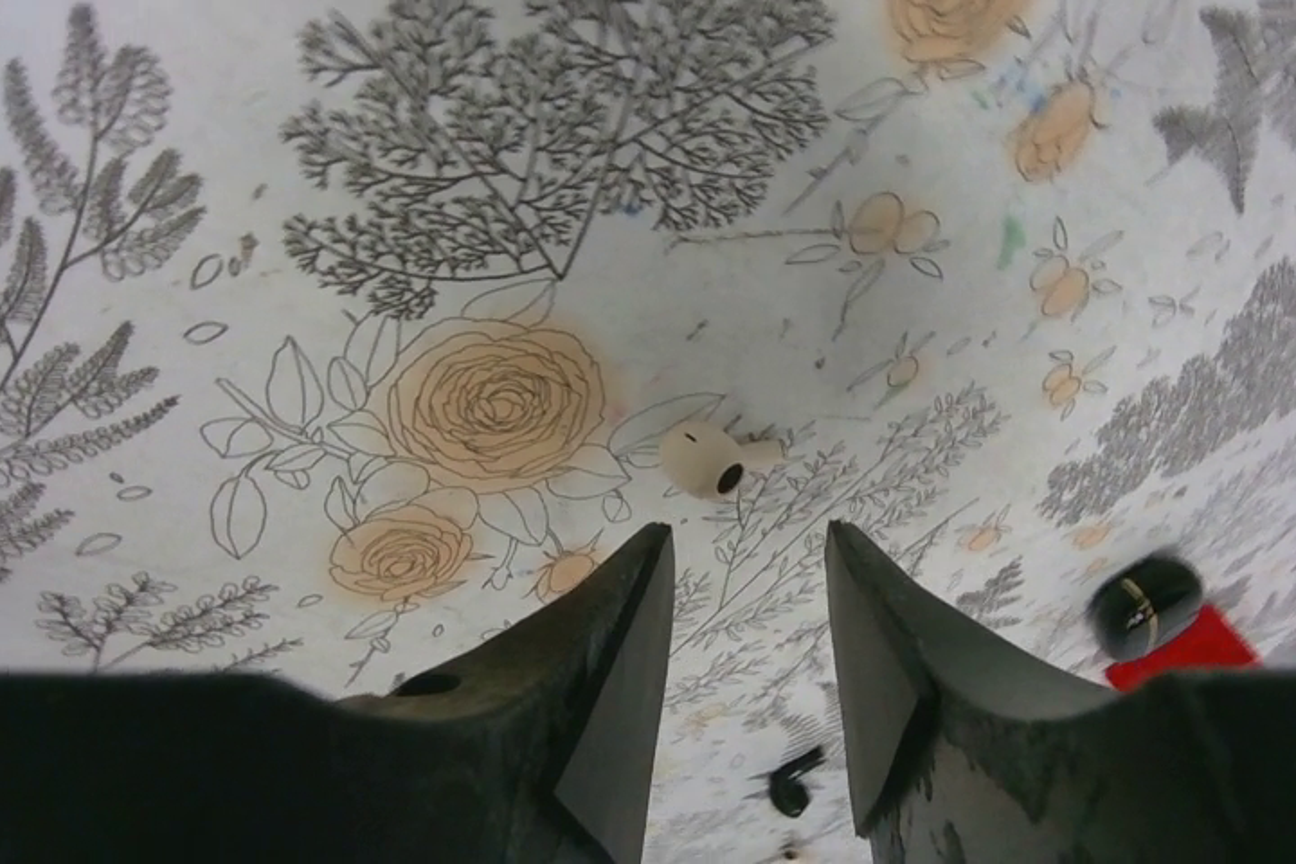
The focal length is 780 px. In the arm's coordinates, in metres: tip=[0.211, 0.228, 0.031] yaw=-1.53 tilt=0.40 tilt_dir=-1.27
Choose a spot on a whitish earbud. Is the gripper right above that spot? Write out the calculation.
Whitish earbud: at (711, 459)
Where the gripper would land: (699, 440)
Offset right in the image: about 0.002 m
Offset up in the image: about -0.007 m
Image right, in the arm's axes = (cos(yaw), sin(yaw)) = (cos(-1.53), sin(-1.53)) = (0.041, -0.999)
Image up, in the arm's axes = (-sin(yaw), cos(yaw)) = (0.999, 0.041)
Move = offset right * image right + offset up * image up = 0.002 * (0.041, -0.999) + (-0.007) * (0.999, 0.041) = (-0.007, -0.002) m
Target = tip + move = (0.211, 0.228) + (-0.007, -0.002) = (0.204, 0.226) m
Distance to move = sqrt((-0.007)^2 + (-0.002)^2) = 0.007 m
Lined up (within 0.02 m)? 0.007 < 0.02, so yes
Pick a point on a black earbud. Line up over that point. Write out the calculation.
Black earbud: at (792, 783)
Where the gripper would land: (699, 440)
Offset right in the image: about 0.026 m
Offset up in the image: about -0.202 m
Image right, in the arm's axes = (cos(yaw), sin(yaw)) = (cos(-1.53), sin(-1.53)) = (0.041, -0.999)
Image up, in the arm's axes = (-sin(yaw), cos(yaw)) = (0.999, 0.041)
Move = offset right * image right + offset up * image up = 0.026 * (0.041, -0.999) + (-0.202) * (0.999, 0.041) = (-0.201, -0.034) m
Target = tip + move = (0.211, 0.228) + (-0.201, -0.034) = (0.010, 0.194) m
Distance to move = sqrt((-0.201)^2 + (-0.034)^2) = 0.204 m
Lined up to begin with (within 0.02 m)? 0.204 >= 0.02, so no
